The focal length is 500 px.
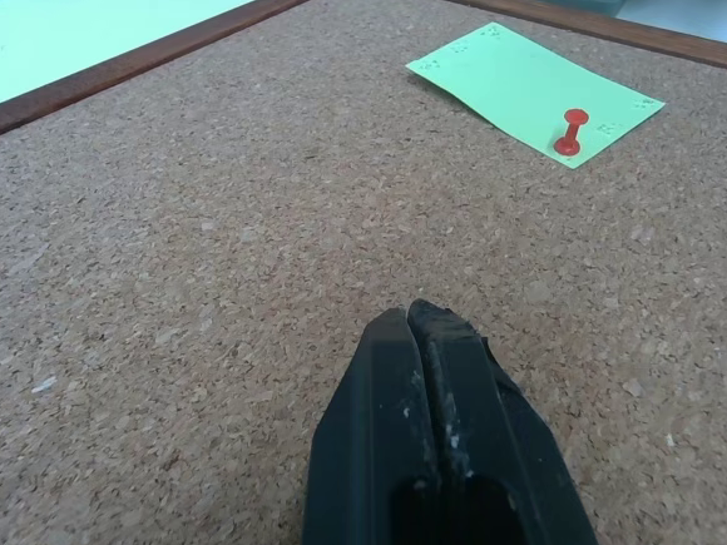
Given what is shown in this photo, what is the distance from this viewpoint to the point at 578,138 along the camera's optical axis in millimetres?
156

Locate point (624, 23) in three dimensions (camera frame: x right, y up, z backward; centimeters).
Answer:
(11.2, 10.7, -20.8)

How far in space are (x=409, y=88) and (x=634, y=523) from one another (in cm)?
15.3

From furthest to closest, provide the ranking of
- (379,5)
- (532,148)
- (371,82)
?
1. (379,5)
2. (371,82)
3. (532,148)

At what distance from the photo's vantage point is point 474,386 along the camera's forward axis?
0.224 ft

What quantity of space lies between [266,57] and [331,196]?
98 millimetres

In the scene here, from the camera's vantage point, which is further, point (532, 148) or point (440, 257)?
point (532, 148)

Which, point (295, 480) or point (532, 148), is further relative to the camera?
point (532, 148)

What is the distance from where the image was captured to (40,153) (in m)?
0.16

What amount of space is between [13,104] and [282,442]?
6.76 inches

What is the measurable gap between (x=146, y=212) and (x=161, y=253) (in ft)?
0.06

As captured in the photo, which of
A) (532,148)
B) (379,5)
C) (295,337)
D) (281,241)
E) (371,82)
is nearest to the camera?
(295,337)

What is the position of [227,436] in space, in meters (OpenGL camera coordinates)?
(-0.026, -0.032, -0.094)

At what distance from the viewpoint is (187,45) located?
21.1 centimetres

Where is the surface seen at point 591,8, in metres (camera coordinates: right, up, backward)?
(0.116, 0.135, -0.248)

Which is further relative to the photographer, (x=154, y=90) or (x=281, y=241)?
(x=154, y=90)

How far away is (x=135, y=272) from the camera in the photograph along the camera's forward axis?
0.12 m

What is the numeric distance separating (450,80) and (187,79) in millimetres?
102

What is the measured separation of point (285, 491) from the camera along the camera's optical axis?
0.09 m

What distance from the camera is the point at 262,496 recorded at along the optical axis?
8.6cm

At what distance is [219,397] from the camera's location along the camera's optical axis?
10.0 cm

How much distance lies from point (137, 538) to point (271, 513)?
0.02 meters

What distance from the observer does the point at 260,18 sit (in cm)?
23.1
